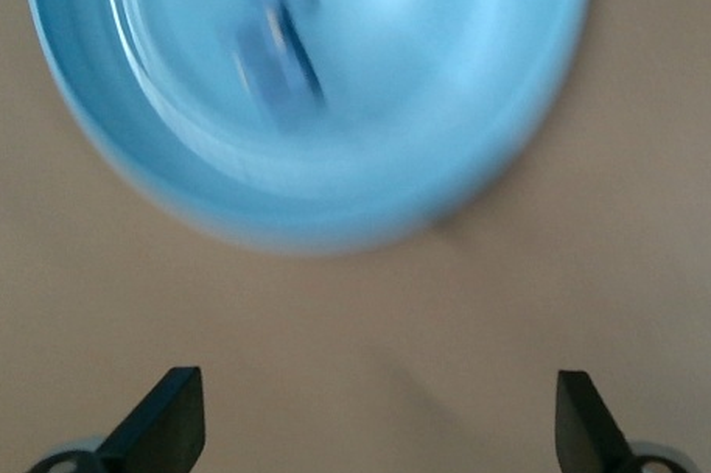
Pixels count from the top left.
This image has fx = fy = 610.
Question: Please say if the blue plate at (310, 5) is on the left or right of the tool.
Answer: Left

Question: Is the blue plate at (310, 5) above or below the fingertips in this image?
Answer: Above

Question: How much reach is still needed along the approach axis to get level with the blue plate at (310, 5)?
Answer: 6.6 centimetres

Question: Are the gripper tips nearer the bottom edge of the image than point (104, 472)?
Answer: No

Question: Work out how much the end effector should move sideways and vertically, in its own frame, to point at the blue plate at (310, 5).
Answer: Left 2.9 centimetres, up 11.9 centimetres

